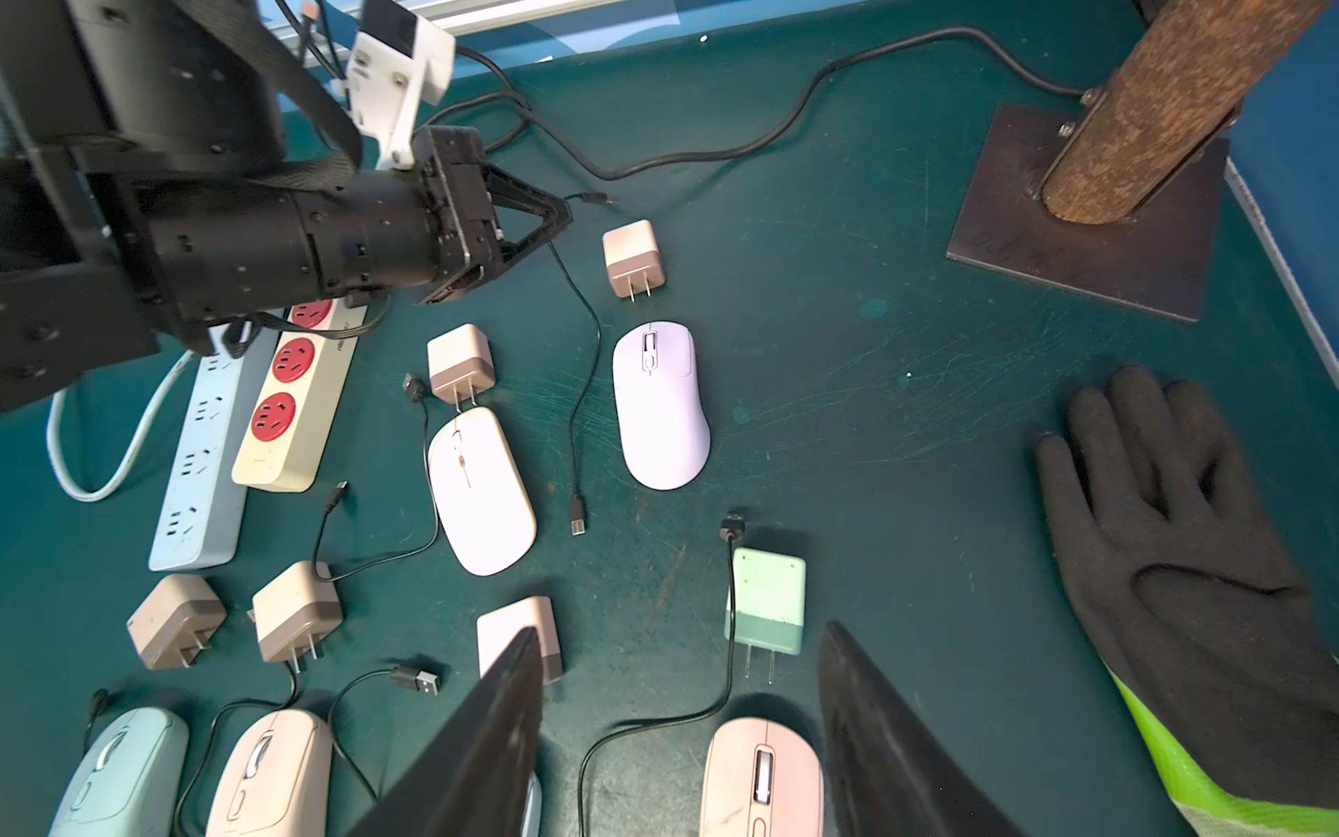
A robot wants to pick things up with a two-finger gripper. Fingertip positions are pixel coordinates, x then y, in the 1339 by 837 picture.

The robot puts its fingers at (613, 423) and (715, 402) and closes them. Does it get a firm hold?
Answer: Yes

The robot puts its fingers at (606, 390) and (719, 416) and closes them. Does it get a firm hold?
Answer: Yes

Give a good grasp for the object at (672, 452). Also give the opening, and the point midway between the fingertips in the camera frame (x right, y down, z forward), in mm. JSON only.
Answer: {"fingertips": [[610, 416], [714, 392]], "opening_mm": 76, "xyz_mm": [-4, 3, 334]}

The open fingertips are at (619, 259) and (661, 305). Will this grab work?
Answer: No

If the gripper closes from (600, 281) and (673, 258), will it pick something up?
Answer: Yes

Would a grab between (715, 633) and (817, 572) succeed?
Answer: Yes

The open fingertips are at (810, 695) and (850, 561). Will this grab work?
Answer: No

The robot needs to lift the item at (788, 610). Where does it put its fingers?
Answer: [[712, 589], [822, 611]]

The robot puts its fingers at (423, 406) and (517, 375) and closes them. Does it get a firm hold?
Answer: Yes

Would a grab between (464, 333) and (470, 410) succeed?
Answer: Yes

